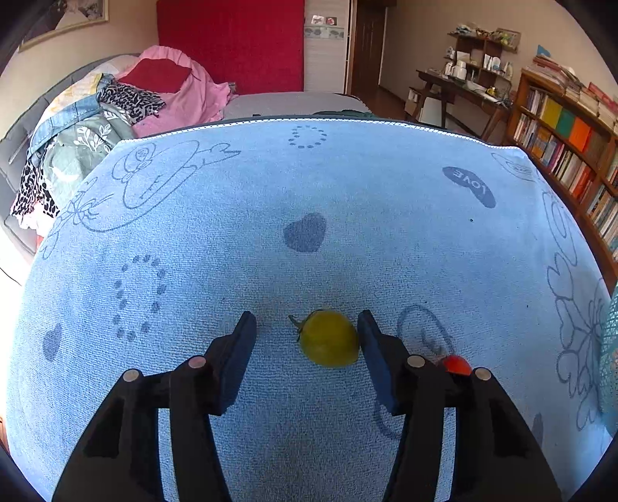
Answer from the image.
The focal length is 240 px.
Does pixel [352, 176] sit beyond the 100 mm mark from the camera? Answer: yep
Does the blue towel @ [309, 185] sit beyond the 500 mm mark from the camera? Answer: nope
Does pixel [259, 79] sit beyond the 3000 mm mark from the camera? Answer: nope
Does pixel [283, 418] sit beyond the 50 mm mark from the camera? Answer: yep
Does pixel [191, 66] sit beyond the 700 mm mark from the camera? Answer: yep
